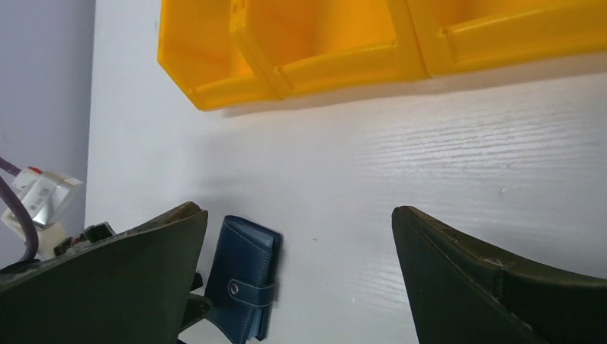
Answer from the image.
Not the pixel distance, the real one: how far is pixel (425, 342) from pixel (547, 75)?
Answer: approximately 6.4 in
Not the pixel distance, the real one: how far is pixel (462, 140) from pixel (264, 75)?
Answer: approximately 5.9 in
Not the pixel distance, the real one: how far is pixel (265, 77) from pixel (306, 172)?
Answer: approximately 3.4 in
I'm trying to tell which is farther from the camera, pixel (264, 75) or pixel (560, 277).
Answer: pixel (264, 75)
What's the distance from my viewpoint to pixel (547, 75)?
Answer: approximately 7.1 in
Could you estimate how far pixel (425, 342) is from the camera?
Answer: approximately 4.4 in
